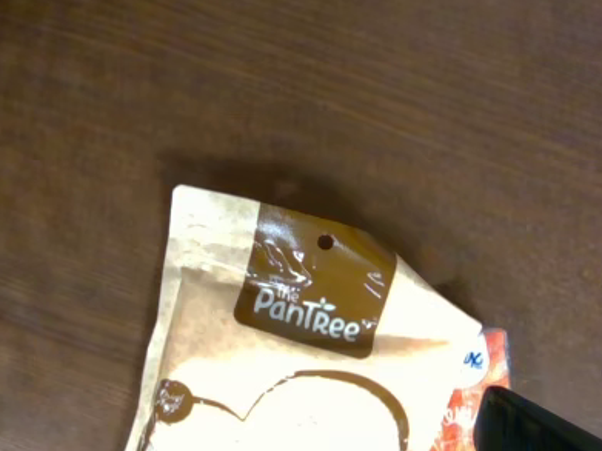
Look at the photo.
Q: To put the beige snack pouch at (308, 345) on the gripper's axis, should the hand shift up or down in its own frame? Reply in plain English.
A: Shift down.
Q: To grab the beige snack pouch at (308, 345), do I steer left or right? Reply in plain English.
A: Right, I think.
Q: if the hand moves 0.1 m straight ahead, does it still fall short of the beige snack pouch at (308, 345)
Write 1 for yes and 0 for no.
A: 1
